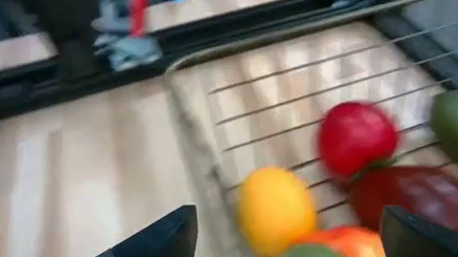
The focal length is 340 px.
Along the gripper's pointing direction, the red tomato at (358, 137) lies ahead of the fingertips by 15.0 cm.
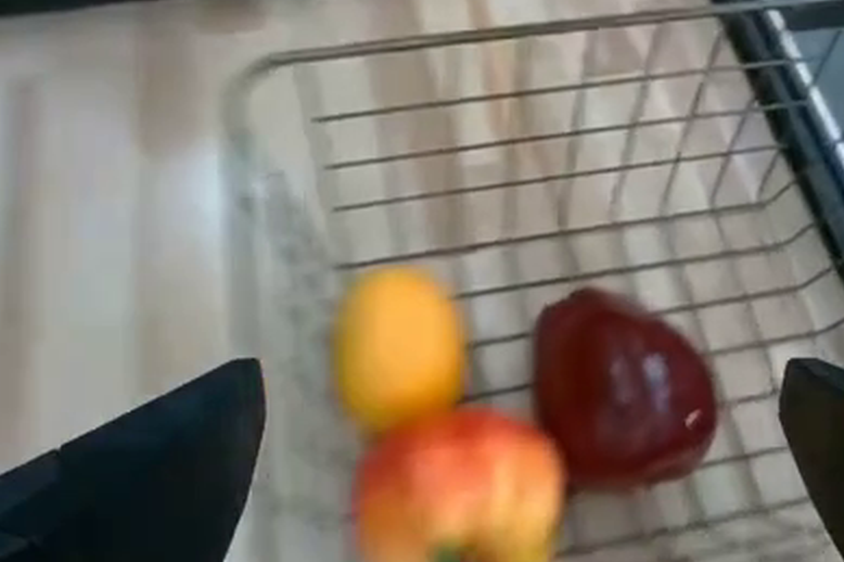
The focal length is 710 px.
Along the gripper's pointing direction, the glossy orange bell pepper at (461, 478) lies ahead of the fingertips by 10.8 cm.
